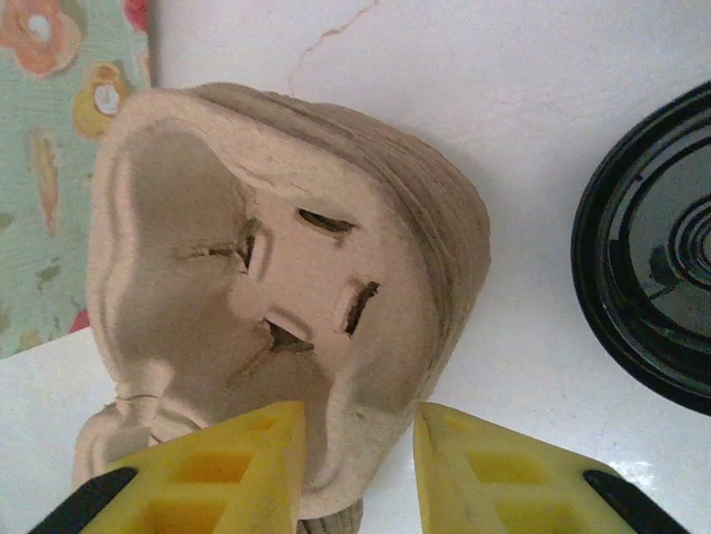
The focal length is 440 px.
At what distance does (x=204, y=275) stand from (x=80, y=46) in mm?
121

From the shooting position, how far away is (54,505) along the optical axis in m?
0.362

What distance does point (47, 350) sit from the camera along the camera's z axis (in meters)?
0.326

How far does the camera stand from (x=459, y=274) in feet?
0.330

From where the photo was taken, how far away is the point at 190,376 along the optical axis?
0.452 feet

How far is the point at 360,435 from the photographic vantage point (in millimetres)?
98

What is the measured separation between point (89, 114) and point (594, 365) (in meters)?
0.236

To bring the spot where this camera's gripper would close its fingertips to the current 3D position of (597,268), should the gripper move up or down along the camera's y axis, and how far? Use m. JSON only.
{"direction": "up", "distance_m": 0.033}

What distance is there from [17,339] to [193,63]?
152 millimetres

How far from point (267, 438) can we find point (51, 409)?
0.354m

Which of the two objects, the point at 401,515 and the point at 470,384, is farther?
the point at 401,515

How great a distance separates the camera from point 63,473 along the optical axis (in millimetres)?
347

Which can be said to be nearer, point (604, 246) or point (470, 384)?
point (604, 246)

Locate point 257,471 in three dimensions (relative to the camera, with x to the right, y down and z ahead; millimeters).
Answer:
(-14, 30, 64)

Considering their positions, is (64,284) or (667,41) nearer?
(667,41)

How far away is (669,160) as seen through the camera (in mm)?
121

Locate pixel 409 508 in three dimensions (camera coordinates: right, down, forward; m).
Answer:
(0.027, 0.117, 0.210)

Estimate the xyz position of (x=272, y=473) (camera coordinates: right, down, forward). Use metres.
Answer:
(-0.012, 0.031, 0.065)

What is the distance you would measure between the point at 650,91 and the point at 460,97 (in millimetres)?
62

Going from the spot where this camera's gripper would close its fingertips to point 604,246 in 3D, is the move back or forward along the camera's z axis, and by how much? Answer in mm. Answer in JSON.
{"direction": "forward", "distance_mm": 27}

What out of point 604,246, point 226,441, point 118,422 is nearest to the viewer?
point 226,441

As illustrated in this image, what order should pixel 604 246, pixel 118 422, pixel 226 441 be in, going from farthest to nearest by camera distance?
pixel 118 422
pixel 604 246
pixel 226 441

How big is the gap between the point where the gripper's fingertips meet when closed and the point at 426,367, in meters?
0.020

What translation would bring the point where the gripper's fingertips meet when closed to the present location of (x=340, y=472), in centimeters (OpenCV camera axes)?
(-0.5, 1.7, 1.3)

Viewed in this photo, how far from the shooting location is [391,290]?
8.1 cm

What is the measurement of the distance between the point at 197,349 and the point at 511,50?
15.2cm

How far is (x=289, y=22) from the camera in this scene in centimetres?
19.3
